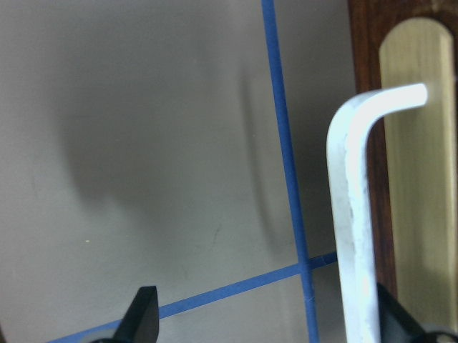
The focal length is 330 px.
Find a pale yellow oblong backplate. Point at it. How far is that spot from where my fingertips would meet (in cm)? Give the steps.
Where the fingertips would meet: at (256, 291), depth ≈ 16.0 cm
Pale yellow oblong backplate: at (416, 53), depth ≈ 12.4 cm
Forward = object depth - fingertip depth = 12.4 - 16.0 = -3.6 cm
Right of the fingertips ≈ 5.7 cm
Down from the fingertips ≈ -10.2 cm
Straight-line distance = sqrt(forward^2 + right^2 + down^2) = sqrt((-3.6)^2 + 5.7^2 + (-10.2)^2) = 12.2 cm
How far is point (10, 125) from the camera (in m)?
0.207
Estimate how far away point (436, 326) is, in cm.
13.6
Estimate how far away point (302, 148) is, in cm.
27.3
